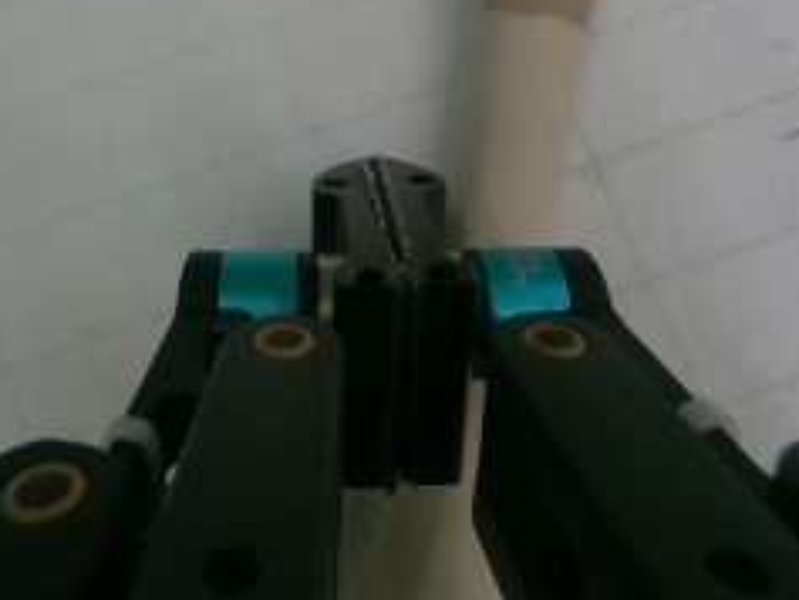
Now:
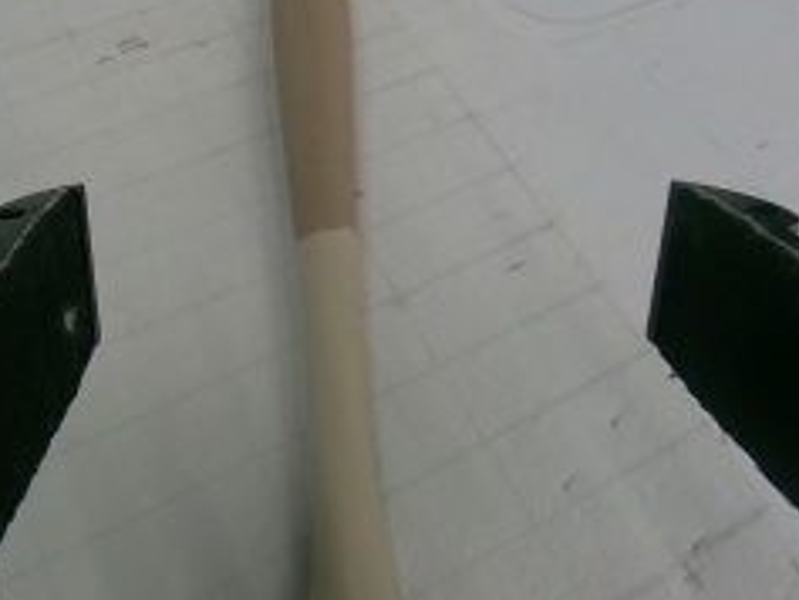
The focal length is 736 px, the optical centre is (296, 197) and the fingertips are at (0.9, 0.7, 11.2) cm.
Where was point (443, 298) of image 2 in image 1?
[662, 169]
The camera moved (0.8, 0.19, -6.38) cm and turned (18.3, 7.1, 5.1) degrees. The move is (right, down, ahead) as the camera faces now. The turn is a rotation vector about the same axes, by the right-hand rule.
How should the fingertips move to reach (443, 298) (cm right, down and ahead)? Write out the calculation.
Match in image 1: (662, 169)
Lens distortion: small
Without the rotation = (662, 169) rotated by (-18.3, -7.1, -5.1) degrees = (570, 376)
Disparity in x = 570 − 443 = 127 px
Pixels from centre = 570 − 296 = 274 px
Depth = (focal length × move right − pixels from centre × move ahead) ÷ disparity = (736 × 0.8 − 274 × (-6.38)) ÷ 127 = (588.8 − (-1748.12)) ÷ 127 = 2336.92 ÷ 127 = 18.4 cm
Right of the camera = (x − centre x) × depth ÷ focal length = (443 − 296) × 18.4 ÷ 736 = 3.7 cm
Down from the camera = (y − centre y) × depth ÷ focal length = (298 − 197) × 18.4 ÷ 736 = 2.5 cm
Offset = (right, down, depth) − fingertips = (3.7, 2.5, 18.4) − (0.9, 0.7, 11.2) = (2.8, 1.8, 7.2) cm
Would closing now pinch that exact spot? no
